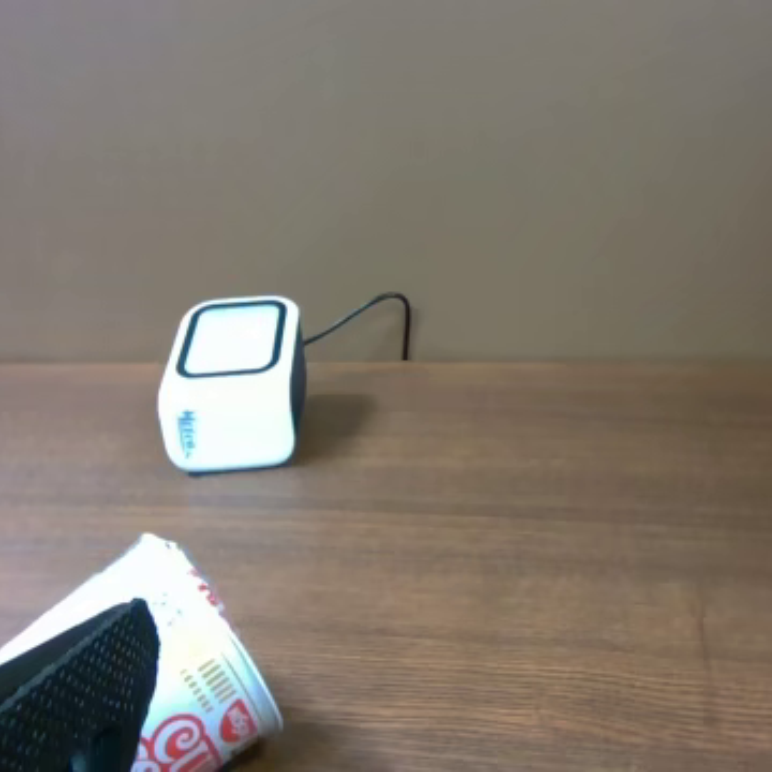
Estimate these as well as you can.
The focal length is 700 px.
**Question:** What is the lateral distance, with direction, from the gripper tips to the cup (cm)? Format: JSON Count right as positive.
**Answer:** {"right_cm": -9.7}

**Question:** vertical gripper-frame offset to the cup (cm)? Format: JSON Count down as positive.
**Answer:** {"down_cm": 13.3}

**Question:** how far do I still have to push forward to be even with the cup
Report lengths in cm. Format: JSON
**Answer:** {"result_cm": 9.9}

